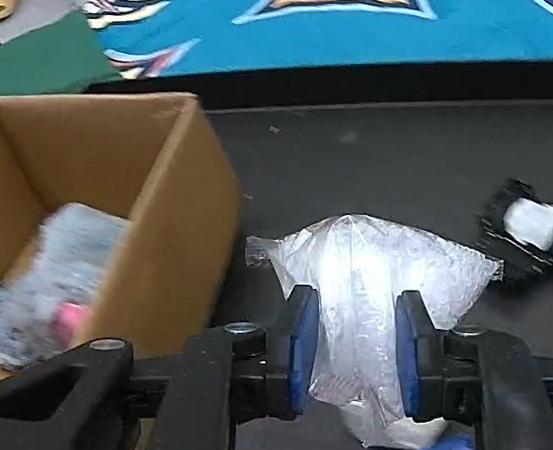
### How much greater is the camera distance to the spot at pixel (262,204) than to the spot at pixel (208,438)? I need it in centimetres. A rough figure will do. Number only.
29

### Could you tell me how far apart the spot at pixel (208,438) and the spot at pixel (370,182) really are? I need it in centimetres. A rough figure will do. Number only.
29

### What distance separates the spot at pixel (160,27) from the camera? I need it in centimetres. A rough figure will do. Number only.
54

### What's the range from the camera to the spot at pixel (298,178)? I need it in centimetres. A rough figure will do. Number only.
36

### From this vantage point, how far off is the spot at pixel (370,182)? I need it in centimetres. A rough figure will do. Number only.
35

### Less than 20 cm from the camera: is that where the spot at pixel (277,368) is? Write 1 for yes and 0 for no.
1

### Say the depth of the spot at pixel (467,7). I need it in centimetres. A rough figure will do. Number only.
45

